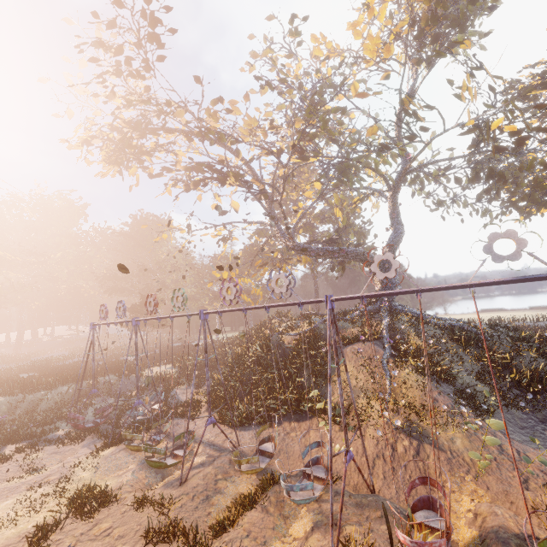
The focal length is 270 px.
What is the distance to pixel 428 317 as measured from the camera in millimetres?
18891

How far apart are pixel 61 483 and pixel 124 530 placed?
4679 millimetres

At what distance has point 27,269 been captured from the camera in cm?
6181

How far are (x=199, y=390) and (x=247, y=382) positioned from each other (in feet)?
20.1

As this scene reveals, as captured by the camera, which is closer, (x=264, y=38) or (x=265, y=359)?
(x=265, y=359)

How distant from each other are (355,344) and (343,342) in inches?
30.8

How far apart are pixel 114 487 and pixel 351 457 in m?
8.89

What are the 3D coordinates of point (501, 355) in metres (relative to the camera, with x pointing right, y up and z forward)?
(12.10, -4.33, 14.52)

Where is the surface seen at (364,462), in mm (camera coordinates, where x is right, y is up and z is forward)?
(3487, -7252, 10477)

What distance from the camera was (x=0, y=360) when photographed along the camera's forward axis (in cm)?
4559

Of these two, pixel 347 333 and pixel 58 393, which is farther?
pixel 58 393

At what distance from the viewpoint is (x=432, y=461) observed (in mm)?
9875

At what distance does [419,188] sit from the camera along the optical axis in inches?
1261

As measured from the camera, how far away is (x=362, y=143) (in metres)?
18.8

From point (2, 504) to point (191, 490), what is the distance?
266 inches

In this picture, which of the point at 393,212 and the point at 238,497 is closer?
the point at 238,497

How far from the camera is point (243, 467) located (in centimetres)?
1033

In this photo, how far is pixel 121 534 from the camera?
7.86m

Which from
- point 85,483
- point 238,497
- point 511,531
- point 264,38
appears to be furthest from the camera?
point 264,38

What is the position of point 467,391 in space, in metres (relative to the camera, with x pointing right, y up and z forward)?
(9.32, -5.67, 13.11)

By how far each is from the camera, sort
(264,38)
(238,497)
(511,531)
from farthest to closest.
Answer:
1. (264,38)
2. (238,497)
3. (511,531)

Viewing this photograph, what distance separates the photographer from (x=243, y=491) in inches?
389

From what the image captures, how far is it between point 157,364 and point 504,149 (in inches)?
1379
